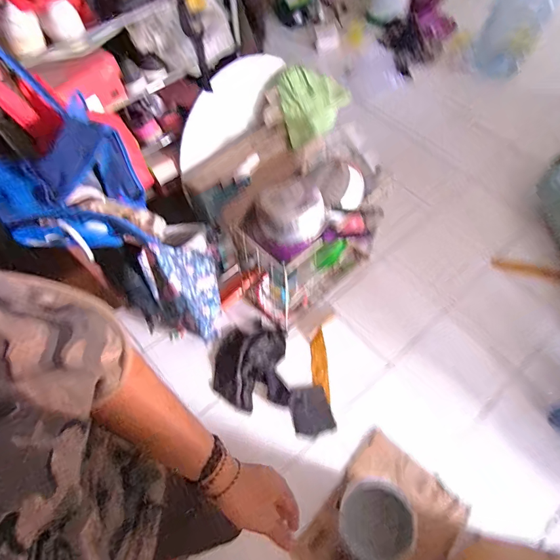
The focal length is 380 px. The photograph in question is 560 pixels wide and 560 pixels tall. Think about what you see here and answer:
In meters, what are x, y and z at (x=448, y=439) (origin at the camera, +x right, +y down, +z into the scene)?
(0.533, 0.504, 1.199)

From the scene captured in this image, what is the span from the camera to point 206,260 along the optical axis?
118.9 centimetres

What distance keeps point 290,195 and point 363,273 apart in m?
0.639

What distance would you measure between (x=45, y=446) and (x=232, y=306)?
1.201 metres

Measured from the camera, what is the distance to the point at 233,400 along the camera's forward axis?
123.6 cm

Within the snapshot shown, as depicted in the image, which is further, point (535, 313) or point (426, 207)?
point (426, 207)

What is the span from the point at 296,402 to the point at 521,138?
6.604 feet

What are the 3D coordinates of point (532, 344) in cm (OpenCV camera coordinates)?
(88.9, 22.8, 133.9)

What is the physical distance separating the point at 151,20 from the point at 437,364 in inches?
51.41

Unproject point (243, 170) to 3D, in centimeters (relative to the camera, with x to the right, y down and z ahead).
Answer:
(-11.0, -33.2, 114.8)

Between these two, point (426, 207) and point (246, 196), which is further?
point (426, 207)

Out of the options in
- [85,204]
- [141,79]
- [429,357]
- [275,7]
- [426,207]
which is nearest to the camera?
[85,204]

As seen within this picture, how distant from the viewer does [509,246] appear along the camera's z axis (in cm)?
157.2

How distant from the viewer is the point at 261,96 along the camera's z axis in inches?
48.60

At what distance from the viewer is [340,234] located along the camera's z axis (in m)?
1.049

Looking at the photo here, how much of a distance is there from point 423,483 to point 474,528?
16.2 centimetres

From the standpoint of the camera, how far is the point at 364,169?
3.616 ft

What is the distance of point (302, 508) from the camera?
1.119 metres

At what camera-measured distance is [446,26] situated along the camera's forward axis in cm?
232.9

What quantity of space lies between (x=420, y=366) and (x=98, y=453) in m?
1.129

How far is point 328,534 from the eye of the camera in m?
1.056

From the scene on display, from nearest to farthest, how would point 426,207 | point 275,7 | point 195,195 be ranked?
point 195,195 < point 426,207 < point 275,7

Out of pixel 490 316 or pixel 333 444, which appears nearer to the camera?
pixel 333 444
